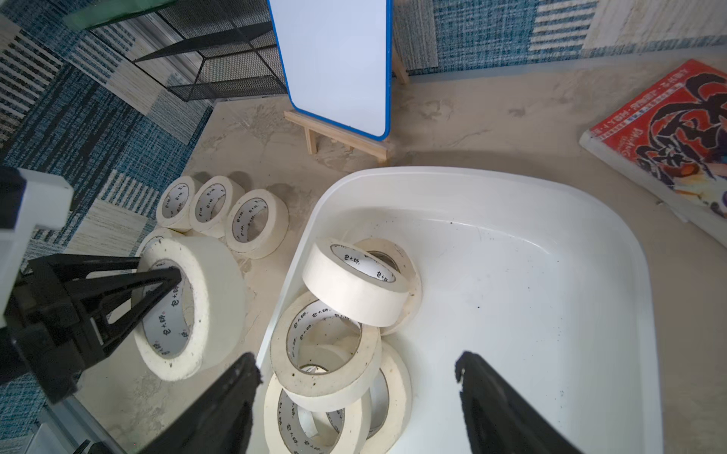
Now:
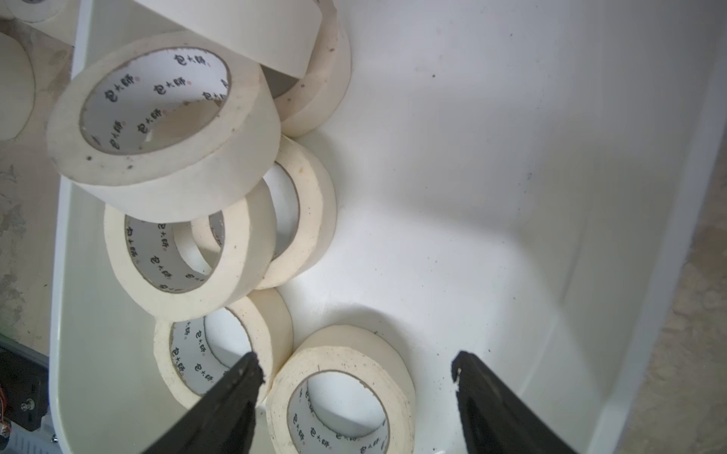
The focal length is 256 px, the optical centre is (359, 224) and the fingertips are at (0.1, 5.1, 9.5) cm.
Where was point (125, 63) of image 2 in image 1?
[305, 307]
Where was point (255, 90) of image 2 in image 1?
[375, 335]
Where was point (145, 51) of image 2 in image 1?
[314, 299]
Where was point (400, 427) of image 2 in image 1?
out of view
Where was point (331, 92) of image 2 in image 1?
[410, 315]
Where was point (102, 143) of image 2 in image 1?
[292, 359]
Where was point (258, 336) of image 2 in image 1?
out of view
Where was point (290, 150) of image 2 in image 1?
[385, 355]
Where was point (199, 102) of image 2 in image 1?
[330, 317]
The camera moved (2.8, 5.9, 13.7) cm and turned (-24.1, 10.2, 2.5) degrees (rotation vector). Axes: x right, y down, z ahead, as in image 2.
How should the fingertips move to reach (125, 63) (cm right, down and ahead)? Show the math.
Match in image 1: (305, 307)
Lens distortion: small, but non-square pixels can throw off triangulation
Depth ~ 15.7 cm
Right of the camera ~ -14.4 cm
Down from the camera ~ -9.3 cm
From the fingertips = (right, down, depth) - fingertips = (-14.4, -9.3, 15.7) - (0.1, 5.1, 9.5) = (-14.5, -14.4, 6.2) cm
Would closing now pinch that exact spot? no
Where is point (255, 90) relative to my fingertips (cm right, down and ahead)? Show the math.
Match in image 1: (375, 335)
Lens distortion: small, but non-square pixels can throw off triangulation
Depth ~ 14.2 cm
Right of the camera ~ -5.8 cm
Down from the camera ~ -7.0 cm
From the fingertips = (right, down, depth) - fingertips = (-5.8, -7.0, 14.2) - (0.1, 5.1, 9.5) = (-5.9, -12.1, 4.7) cm
Would closing now pinch that exact spot? no
